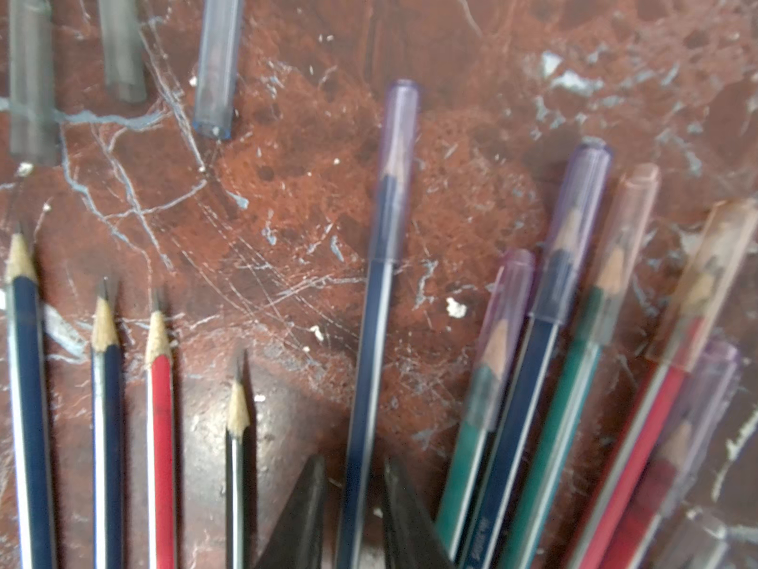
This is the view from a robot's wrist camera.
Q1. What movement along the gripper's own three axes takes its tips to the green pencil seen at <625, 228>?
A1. Travel 7.4 cm to the right, 6.2 cm up and 2.3 cm forward.

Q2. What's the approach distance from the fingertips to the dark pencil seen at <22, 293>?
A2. 1.9 cm in the pointing direction.

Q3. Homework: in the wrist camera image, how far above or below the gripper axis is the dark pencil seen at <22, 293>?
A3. A correction of 4.5 cm up.

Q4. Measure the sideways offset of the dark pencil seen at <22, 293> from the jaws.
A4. It's 9.7 cm to the left.

